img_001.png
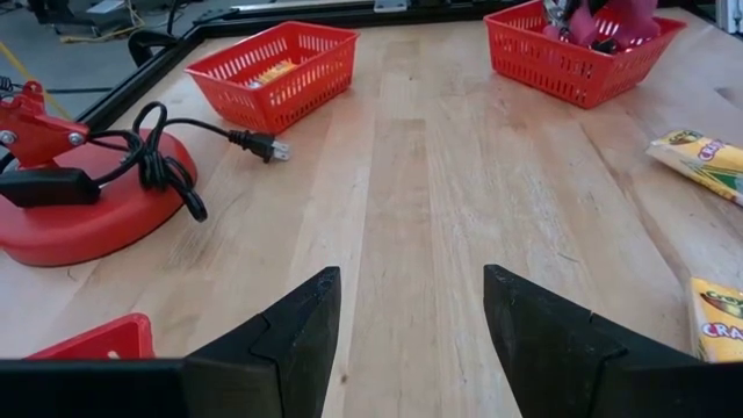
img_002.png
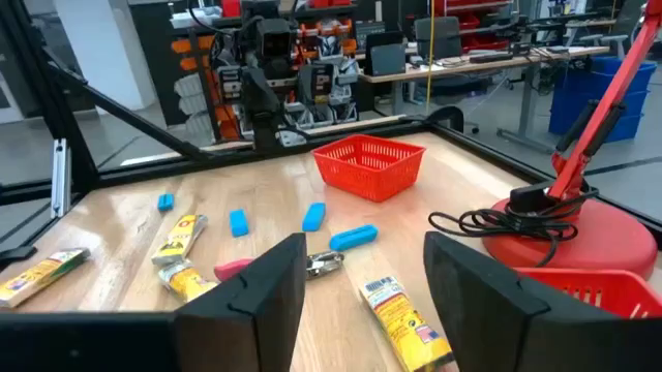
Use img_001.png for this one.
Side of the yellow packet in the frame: right.
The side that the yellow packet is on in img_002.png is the left.
